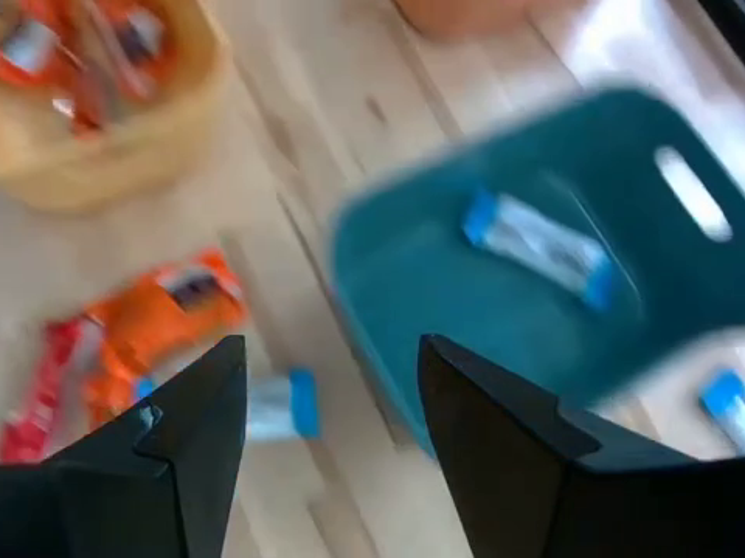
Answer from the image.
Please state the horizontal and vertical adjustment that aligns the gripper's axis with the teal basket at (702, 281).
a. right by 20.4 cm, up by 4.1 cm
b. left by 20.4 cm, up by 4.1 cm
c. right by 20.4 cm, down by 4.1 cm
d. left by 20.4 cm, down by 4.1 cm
c
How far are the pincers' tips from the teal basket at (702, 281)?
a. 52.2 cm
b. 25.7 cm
b
